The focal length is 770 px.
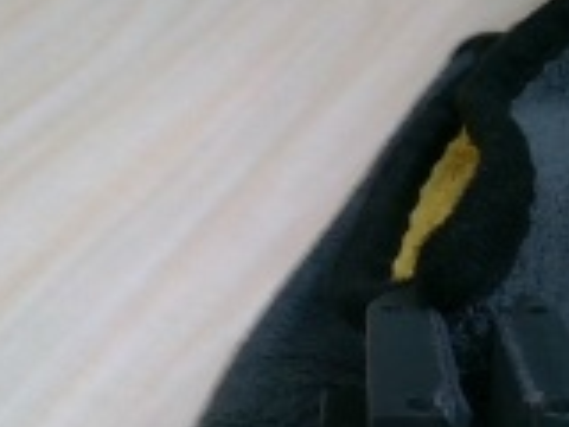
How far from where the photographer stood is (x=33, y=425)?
186 millimetres

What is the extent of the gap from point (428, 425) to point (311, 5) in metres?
0.257

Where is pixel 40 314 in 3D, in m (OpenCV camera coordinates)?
(-0.063, 0.027, 0.209)

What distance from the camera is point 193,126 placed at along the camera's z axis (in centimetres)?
26.2

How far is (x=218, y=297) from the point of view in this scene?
0.212 meters

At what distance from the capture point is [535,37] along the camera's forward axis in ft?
0.580

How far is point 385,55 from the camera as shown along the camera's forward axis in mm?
290

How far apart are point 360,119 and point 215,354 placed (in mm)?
103

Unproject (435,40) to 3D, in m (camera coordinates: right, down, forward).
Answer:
(0.058, -0.065, 0.296)

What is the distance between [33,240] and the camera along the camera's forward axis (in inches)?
8.97

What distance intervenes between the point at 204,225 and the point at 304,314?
48mm

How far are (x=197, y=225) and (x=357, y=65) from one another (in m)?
0.094

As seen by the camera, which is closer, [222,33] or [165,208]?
[165,208]

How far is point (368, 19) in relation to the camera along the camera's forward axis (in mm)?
306

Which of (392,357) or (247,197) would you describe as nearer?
(392,357)

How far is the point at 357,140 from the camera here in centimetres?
25.6

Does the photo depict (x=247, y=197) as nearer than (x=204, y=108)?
Yes

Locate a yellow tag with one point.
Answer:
(439, 201)
